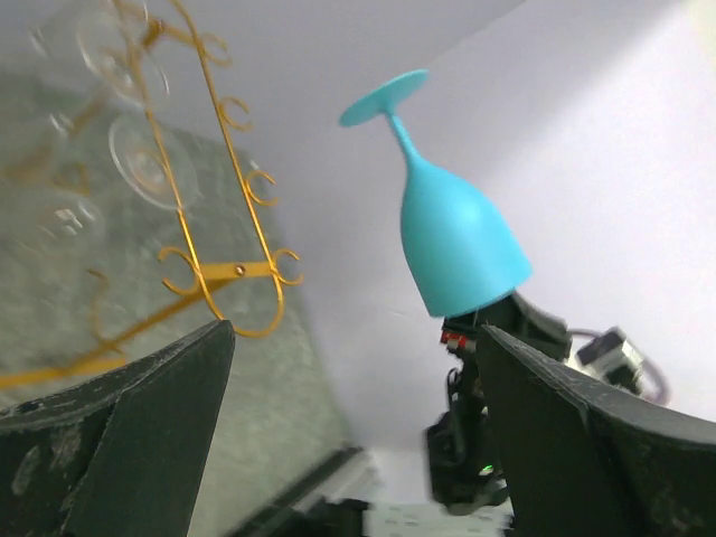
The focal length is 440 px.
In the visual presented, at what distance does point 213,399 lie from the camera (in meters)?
0.122

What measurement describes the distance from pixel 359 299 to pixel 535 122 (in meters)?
0.501

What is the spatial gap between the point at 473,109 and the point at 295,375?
0.638 meters

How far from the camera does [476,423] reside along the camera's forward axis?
1.231ft

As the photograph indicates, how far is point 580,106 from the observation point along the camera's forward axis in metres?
0.784

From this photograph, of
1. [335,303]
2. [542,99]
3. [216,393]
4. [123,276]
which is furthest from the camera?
[335,303]

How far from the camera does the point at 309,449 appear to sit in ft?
2.721

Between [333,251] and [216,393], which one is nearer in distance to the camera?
[216,393]

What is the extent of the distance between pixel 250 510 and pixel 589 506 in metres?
0.697

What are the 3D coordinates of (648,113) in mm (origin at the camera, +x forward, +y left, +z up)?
(743, -500, 271)

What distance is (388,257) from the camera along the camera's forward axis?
948mm

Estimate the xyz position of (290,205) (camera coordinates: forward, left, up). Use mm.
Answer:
(1066, 161, 160)

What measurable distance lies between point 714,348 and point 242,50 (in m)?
0.921

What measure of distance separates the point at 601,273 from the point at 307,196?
0.642 meters

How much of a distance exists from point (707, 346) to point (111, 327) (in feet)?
3.027

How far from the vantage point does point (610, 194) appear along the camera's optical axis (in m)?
0.768

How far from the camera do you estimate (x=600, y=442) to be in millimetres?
72

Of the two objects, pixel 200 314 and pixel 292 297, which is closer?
pixel 200 314

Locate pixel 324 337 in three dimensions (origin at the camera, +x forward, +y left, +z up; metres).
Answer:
(1.023, 0.074, -0.154)

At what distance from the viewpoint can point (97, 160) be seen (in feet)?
2.196

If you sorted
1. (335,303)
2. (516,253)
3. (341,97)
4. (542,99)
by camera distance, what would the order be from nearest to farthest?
(516,253) → (542,99) → (341,97) → (335,303)

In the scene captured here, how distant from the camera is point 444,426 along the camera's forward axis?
0.399m

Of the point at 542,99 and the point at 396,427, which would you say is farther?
the point at 396,427
